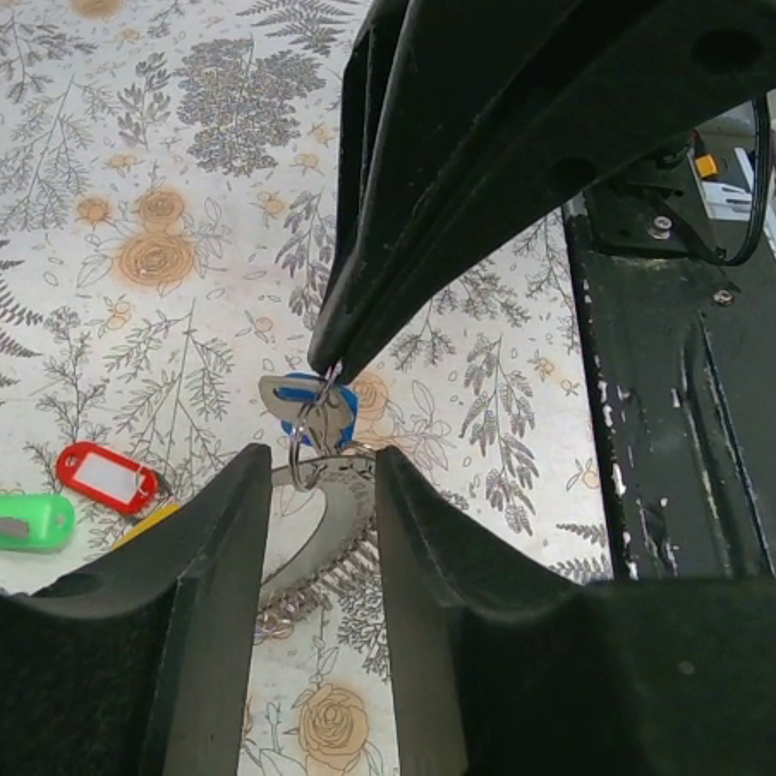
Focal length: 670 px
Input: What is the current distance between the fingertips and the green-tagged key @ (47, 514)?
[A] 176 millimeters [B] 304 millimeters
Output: [A]
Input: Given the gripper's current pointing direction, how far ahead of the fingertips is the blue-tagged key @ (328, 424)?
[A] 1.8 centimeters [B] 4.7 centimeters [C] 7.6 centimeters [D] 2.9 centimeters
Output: [A]
